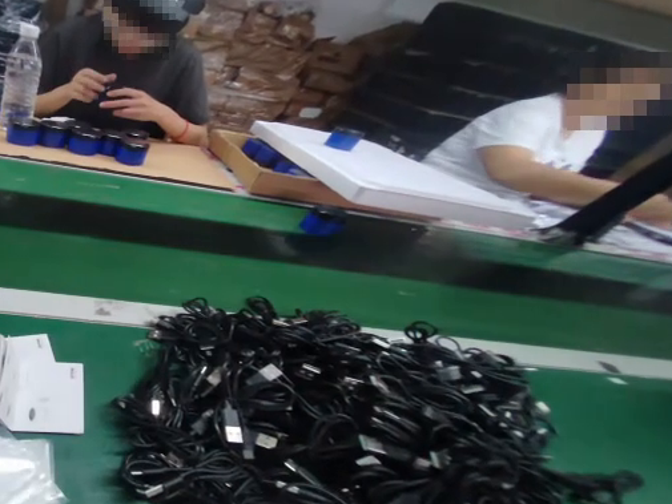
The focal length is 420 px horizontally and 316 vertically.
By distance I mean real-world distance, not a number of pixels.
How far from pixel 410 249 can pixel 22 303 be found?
2.773 ft

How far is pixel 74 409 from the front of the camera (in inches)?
10.20

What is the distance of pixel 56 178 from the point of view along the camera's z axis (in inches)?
22.06

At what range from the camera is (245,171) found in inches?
34.31

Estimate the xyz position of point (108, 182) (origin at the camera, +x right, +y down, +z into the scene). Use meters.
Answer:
(-0.336, -0.163, 0.636)

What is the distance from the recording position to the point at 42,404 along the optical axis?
24.7 centimetres

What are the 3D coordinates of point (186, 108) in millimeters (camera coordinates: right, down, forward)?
(-309, -455, 985)

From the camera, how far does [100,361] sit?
0.315 metres

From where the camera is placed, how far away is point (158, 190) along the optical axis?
695mm

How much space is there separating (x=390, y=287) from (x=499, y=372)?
0.280 meters

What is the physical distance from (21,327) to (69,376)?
3.00 inches

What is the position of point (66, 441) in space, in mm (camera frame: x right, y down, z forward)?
(-164, 178, 242)

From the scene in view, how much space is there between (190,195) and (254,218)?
4.88 inches

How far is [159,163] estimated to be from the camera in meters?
0.805

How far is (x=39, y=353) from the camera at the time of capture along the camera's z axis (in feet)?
0.926

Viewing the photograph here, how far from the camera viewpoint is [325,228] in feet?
2.711
